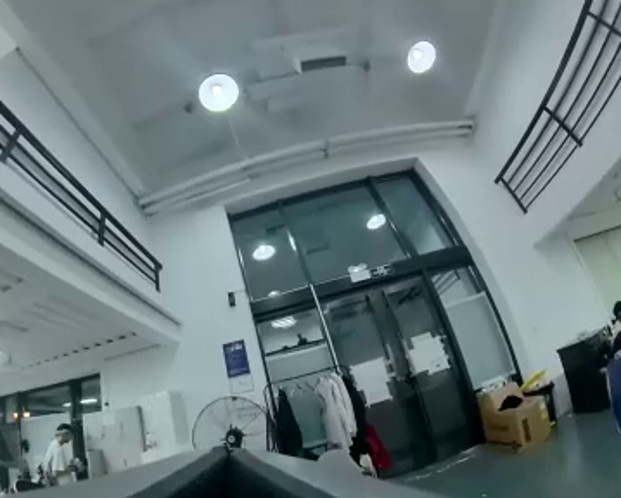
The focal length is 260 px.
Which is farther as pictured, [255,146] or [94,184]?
[255,146]

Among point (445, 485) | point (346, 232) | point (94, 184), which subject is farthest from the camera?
point (346, 232)

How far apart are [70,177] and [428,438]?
5694 mm

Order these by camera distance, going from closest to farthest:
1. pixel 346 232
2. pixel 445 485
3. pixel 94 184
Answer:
pixel 445 485
pixel 94 184
pixel 346 232

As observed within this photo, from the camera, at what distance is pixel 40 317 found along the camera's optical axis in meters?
1.915

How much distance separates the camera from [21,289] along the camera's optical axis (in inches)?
56.12

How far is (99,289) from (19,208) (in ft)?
3.365

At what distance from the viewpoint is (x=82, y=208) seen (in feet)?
7.363

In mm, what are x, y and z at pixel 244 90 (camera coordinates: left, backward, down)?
(922, -4203, -2676)

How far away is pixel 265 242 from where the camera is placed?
4.783 metres

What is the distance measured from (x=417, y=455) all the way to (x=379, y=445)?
104.5 cm

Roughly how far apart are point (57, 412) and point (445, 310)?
281.04 inches

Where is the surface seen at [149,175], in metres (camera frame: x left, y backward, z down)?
(3.245, -4.952, -1.744)

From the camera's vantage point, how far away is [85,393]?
9.595ft

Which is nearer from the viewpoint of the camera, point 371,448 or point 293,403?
point 371,448

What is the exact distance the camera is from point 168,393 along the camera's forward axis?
259.6 centimetres

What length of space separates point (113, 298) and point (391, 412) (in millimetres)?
3881

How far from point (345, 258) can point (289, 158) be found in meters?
2.057

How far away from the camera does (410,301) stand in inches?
168.33

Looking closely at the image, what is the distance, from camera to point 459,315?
425.5cm

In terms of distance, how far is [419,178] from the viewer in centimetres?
582.7

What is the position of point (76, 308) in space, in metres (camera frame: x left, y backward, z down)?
(2.596, -2.134, 0.542)

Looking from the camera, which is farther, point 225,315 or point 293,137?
point 293,137
